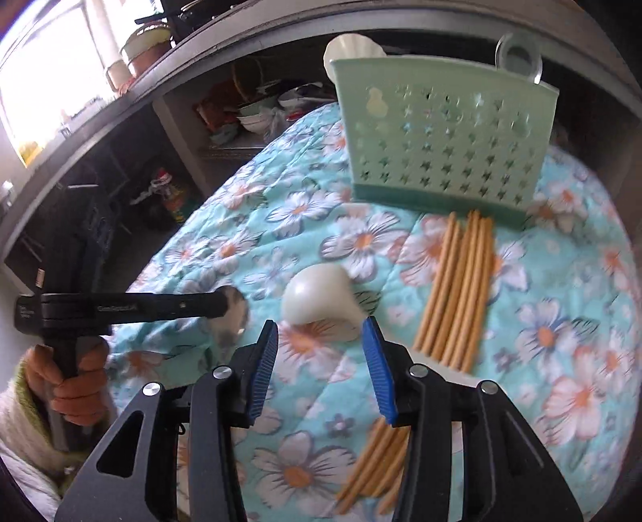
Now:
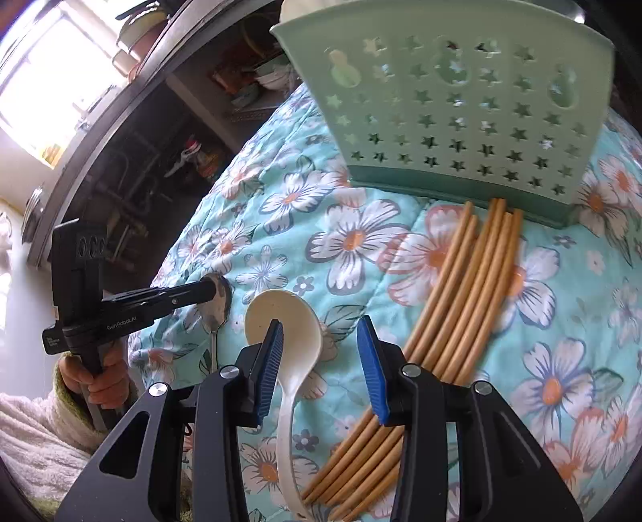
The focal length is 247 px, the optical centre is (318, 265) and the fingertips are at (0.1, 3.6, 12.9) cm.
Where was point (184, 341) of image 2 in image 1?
[174, 342]
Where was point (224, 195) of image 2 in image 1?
[226, 205]
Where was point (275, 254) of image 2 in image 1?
[287, 254]
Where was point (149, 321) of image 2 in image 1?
[151, 316]
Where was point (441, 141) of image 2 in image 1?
[435, 165]
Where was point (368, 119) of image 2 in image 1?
[384, 145]
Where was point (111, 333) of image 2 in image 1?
[101, 316]
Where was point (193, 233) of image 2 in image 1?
[186, 240]
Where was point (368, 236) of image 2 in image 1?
[376, 237]
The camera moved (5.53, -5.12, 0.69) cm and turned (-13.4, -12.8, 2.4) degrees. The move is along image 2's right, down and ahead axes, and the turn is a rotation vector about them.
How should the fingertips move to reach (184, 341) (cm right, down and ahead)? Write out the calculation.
Same point in image 1: (174, 342)
Lens distortion: noticeable, but triangulation still works here
Without the rotation = (174, 342) rotated by (13.4, 12.8, -2.4) degrees = (247, 282)
Disparity in x = 247 − 184 = 63 px
Pixels from centre = 247 − 318 = -71 px
Depth = (focal length × move right − pixels from centre × move ahead) ÷ disparity = (247 × 5.53 − (-71) × 0.69) ÷ 63 = (1365.91 − (-48.99)) ÷ 63 = 1414.9 ÷ 63 = 22.5 cm
Right of the camera ≈ -14.2 cm
Down from the camera ≈ 8.0 cm
Offset = (right, down, depth) − fingertips = (-14.2, 8.0, 22.5) − (0.1, 3.6, 12.9) = (-14.3, 4.4, 9.6) cm
Would closing now pinch that exact spot? no
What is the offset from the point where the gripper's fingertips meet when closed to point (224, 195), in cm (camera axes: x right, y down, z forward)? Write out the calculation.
Same point in image 1: (226, 205)
Lens distortion: small
Without the rotation = (226, 205) rotated by (13.4, 12.8, -2.4) degrees = (276, 147)
Disparity in x = 276 − 224 = 52 px
Pixels from centre = 276 − 318 = -42 px
Depth = (focal length × move right − pixels from centre × move ahead) ÷ disparity = (247 × 5.53 − (-42) × 0.69) ÷ 52 = (1365.91 − (-28.98)) ÷ 52 = 1394.89 ÷ 52 = 26.8 cm
Right of the camera ≈ -11.0 cm
Down from the camera ≈ -8.3 cm
Offset = (right, down, depth) − fingertips = (-11.0, -8.3, 26.8) − (0.1, 3.6, 12.9) = (-11.1, -11.9, 13.9) cm
Would closing now pinch that exact spot? no
